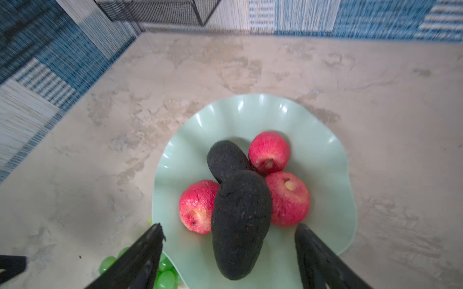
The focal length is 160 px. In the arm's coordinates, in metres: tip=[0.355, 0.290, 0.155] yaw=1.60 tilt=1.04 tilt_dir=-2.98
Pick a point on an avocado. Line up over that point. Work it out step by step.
Avocado: pixel (241, 211)
Going straight down, the gripper lands at: (240, 240)
Error right in the image ≈ 0.004 m
Error up in the image ≈ 0.019 m
Image right, in the arm's axes = (cos(yaw), sin(yaw)) = (cos(1.60), sin(1.60)) = (-0.029, 1.000)
Image up, in the arm's axes = (-sin(yaw), cos(yaw)) = (-1.000, -0.029)
Move = error right * image right + error up * image up = 0.004 * (-0.029, 1.000) + 0.019 * (-1.000, -0.029) = (-0.019, 0.003) m
Target = tip + move = (0.355, 0.290) + (-0.019, 0.003) = (0.336, 0.293) m
Length of the move = sqrt((-0.019)^2 + 0.003^2) = 0.019 m
Lined up already (within 0.02 m)? 0.019 < 0.02, so yes
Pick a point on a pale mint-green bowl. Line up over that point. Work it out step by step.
Pale mint-green bowl: pixel (237, 117)
Going straight down, the gripper lands at: (240, 240)
Error right in the image ≈ -0.004 m
Error up in the image ≈ 0.156 m
Image right, in the arm's axes = (cos(yaw), sin(yaw)) = (cos(1.60), sin(1.60)) = (-0.029, 1.000)
Image up, in the arm's axes = (-sin(yaw), cos(yaw)) = (-1.000, -0.029)
Move = error right * image right + error up * image up = -0.004 * (-0.029, 1.000) + 0.156 * (-1.000, -0.029) = (-0.156, -0.009) m
Target = tip + move = (0.355, 0.290) + (-0.156, -0.009) = (0.199, 0.281) m
Length of the move = sqrt((-0.156)^2 + (-0.009)^2) = 0.156 m
Lined up already (within 0.02 m)? 0.156 >= 0.02, so no
